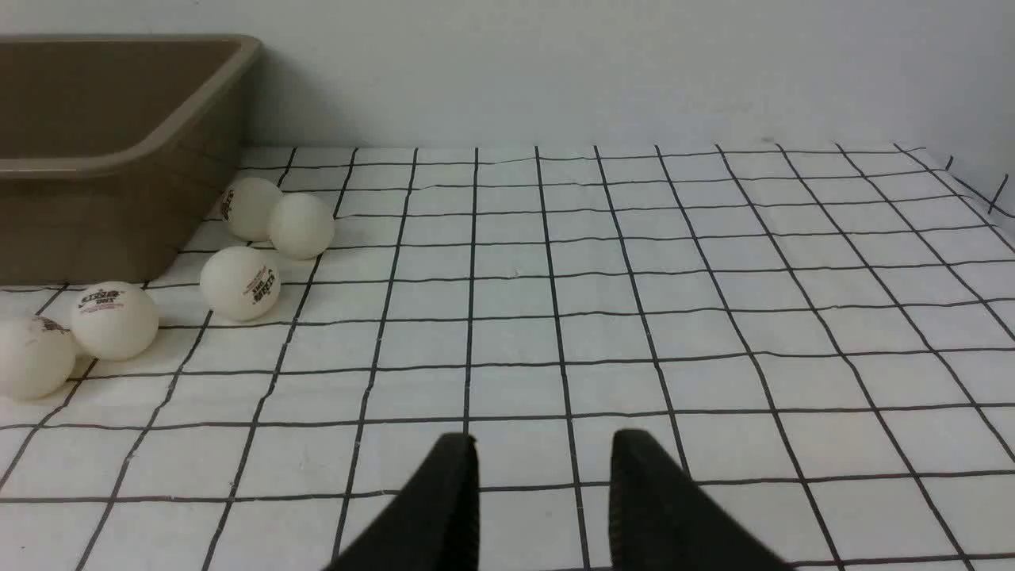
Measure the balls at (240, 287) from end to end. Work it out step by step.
Actual size ≈ 4.0 cm
Opposite edges: (240, 246), (240, 321)
Apparent size = 321 - 246 = 75 px
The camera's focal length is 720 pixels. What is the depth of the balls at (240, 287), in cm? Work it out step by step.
Depth = focal length * actual size / apparent size = 720 * 4.0 / 75 = 38.4 cm
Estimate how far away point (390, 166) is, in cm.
55.3
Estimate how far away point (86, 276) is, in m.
0.42
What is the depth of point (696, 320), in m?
0.40
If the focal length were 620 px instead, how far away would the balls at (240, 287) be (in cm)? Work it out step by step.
Depth = focal length * actual size / apparent size = 620 * 4.0 / 75 = 33.1 cm
